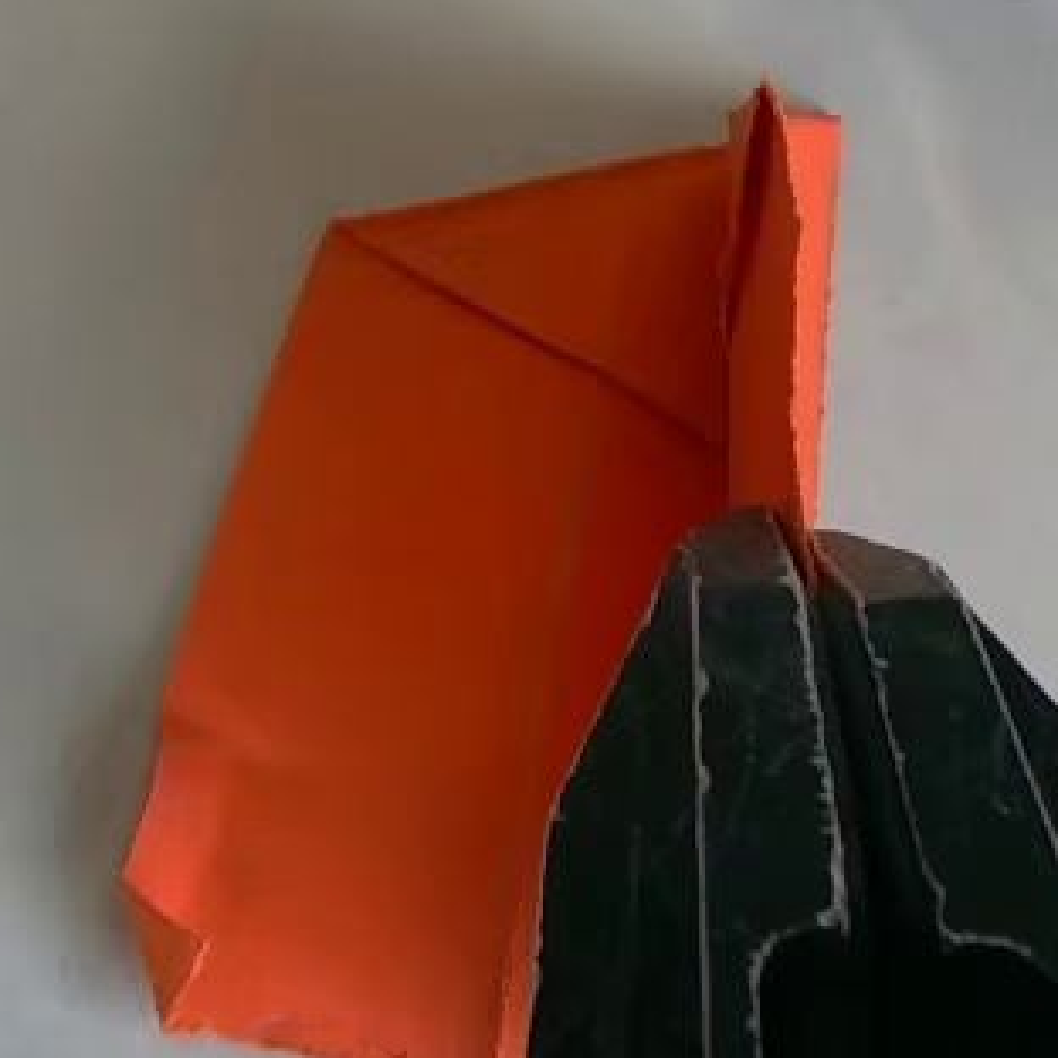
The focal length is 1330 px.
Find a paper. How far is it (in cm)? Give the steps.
Pixel: (537, 378)
Endpoints: (328, 1057), (642, 161)
Size in the image = sqrt((642 - 328)**2 + (1057 - 161)**2) = 949 px
True size ~ 10.4 cm
Distance from the camera = focal length * true size / size in the image = 1330 * 10.4 / 949 = 14.6 cm
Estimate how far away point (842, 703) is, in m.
0.071
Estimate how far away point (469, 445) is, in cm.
13.7
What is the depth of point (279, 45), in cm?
14.4
